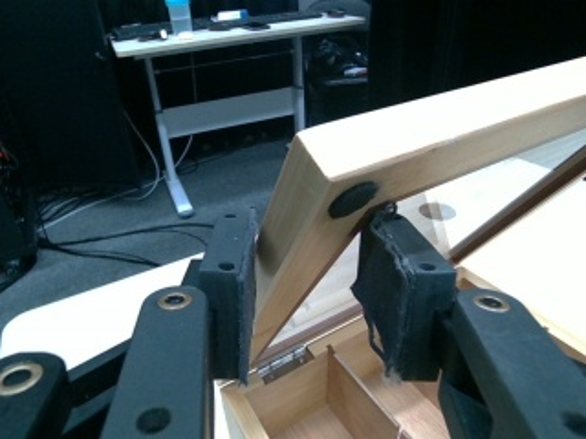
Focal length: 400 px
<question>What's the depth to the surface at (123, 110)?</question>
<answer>1.76 m</answer>
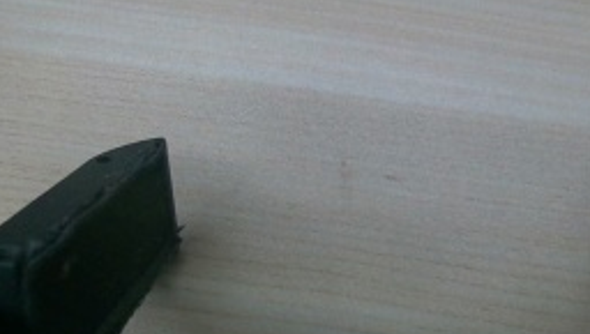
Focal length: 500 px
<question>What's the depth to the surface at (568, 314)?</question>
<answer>0.11 m</answer>
